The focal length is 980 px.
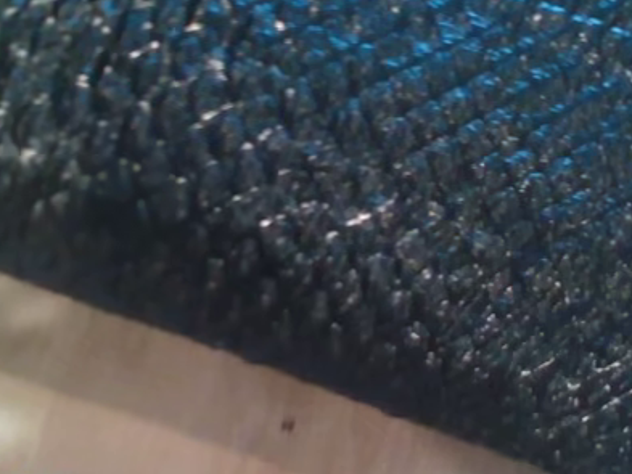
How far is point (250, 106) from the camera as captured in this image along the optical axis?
21.5 cm

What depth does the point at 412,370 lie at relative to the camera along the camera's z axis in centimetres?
22.7

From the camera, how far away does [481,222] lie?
22.8 cm

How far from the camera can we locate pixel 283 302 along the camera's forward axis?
218mm

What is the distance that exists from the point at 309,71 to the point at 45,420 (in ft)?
0.469

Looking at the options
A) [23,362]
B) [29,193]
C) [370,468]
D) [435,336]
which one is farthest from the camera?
[370,468]

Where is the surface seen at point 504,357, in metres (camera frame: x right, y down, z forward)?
(0.045, 0.029, 0.231)

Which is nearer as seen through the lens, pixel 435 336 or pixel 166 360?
pixel 435 336

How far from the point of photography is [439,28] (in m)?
0.228

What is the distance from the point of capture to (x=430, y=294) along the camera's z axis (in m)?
0.225

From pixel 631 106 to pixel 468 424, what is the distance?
0.291 ft

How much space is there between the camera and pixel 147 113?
20.9 centimetres

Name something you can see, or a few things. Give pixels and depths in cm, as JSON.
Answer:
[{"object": "bare wooden table", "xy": [190, 458], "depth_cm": 30.8}]

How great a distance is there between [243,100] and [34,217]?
1.96 inches

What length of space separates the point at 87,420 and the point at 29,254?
10.4cm

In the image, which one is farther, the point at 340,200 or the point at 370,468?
the point at 370,468

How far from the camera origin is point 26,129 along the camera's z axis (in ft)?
0.670

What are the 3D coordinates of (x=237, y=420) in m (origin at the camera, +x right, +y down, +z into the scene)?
(-0.025, 0.058, 0.312)
